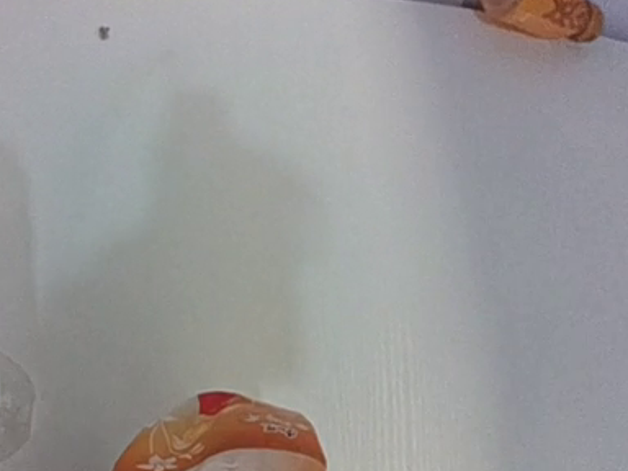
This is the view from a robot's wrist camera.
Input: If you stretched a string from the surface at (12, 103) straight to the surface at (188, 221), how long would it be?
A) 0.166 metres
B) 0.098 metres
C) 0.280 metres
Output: A) 0.166 metres
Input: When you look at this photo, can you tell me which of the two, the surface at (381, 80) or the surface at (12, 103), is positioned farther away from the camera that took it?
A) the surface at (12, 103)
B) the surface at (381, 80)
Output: B) the surface at (381, 80)
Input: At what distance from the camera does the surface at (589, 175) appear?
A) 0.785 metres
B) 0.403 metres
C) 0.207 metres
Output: B) 0.403 metres
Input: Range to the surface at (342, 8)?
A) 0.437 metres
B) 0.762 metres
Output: A) 0.437 metres
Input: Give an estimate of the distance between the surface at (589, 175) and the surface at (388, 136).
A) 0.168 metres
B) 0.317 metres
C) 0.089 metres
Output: A) 0.168 metres
